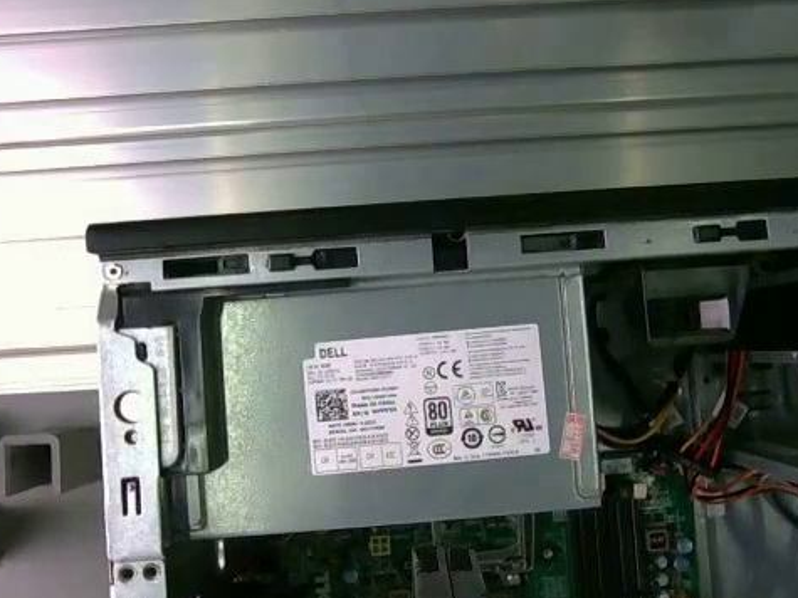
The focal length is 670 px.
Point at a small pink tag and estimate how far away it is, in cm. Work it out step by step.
Pixel: (570, 449)
Edge pixels: (569, 460), (576, 413)
Span in pixels = √((576 − 569)² + (460 − 413)²) = 48 px
Actual span ≈ 1.5 cm
Depth = focal length × actual span / span in pixels = 670 × 1.5 / 48 = 20.9 cm
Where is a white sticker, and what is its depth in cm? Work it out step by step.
Pixel: (444, 397)
Edge pixels: (307, 410), (543, 388)
Span in pixels = √((543 − 307)² + (410 − 388)²) = 237 px
Actual span ≈ 7.7 cm
Depth = focal length × actual span / span in pixels = 670 × 7.7 / 237 = 21.8 cm
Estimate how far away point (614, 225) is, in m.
0.210
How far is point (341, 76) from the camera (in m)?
0.382
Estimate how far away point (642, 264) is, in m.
0.216
